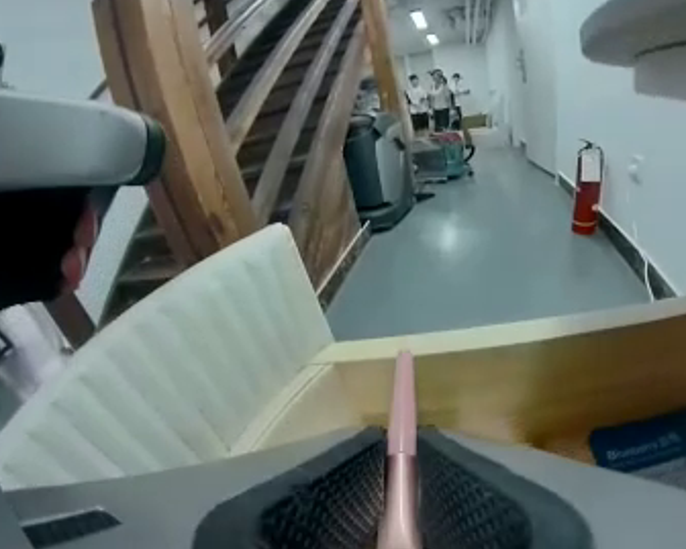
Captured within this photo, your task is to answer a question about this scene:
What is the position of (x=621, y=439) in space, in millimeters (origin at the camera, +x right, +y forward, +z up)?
(175, 135, -110)

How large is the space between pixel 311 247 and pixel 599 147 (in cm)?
146.2

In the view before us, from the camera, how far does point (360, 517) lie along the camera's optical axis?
82mm

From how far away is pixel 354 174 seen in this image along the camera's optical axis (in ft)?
6.175

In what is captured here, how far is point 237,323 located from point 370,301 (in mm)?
1298

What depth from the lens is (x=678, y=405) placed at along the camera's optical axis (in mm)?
125

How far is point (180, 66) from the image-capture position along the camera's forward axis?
1.796ft

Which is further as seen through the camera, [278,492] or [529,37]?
[529,37]

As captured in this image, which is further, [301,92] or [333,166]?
[333,166]

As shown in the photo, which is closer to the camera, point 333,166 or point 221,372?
point 221,372

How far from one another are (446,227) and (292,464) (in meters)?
1.979

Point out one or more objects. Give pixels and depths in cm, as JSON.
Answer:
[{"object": "thin pink pen", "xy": [399, 405], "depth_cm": 12.4}]

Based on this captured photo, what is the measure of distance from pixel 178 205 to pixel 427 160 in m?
2.567

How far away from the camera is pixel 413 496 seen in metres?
0.089

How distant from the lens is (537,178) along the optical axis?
2333mm

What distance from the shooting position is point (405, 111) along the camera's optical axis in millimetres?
2463

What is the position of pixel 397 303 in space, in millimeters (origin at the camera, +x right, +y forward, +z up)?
(238, 1352, -128)

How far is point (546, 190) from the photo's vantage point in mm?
2043
